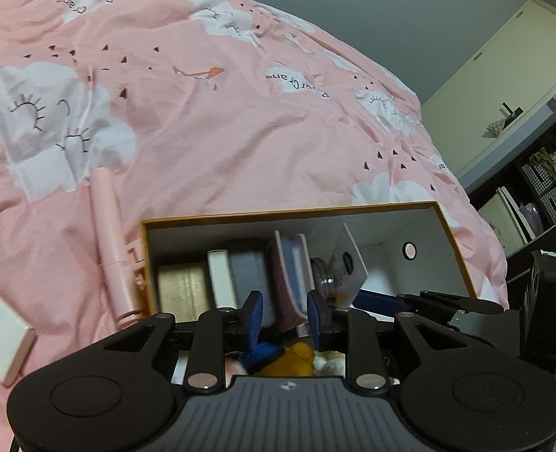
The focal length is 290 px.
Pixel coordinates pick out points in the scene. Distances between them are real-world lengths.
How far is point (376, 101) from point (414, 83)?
1914 millimetres

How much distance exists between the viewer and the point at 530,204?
4.705 feet

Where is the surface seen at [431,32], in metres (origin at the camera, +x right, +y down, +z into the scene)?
(1.234, -1.594, 1.686)

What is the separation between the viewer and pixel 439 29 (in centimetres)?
165.5

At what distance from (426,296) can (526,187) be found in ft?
7.126

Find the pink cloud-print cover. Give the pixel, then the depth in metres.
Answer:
[229,126], 0.329 metres

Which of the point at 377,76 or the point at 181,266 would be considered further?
the point at 377,76

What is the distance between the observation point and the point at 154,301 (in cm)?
16.6

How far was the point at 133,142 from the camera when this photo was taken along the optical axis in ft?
0.966

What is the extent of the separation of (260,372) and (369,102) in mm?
769

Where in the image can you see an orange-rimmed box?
(432, 206)

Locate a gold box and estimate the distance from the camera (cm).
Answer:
(182, 291), 21.7 cm

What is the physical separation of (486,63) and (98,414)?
112.64 inches

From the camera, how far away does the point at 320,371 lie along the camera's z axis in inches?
8.47

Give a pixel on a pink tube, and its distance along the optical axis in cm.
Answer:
(109, 241), 22.3 cm

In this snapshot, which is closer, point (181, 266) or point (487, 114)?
point (181, 266)

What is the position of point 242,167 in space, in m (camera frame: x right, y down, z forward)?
(-0.041, -0.068, 0.323)

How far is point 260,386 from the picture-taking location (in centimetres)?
5.7

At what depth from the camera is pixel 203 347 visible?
0.075 metres

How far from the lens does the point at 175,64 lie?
387 millimetres

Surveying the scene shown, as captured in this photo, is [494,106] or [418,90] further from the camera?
[418,90]
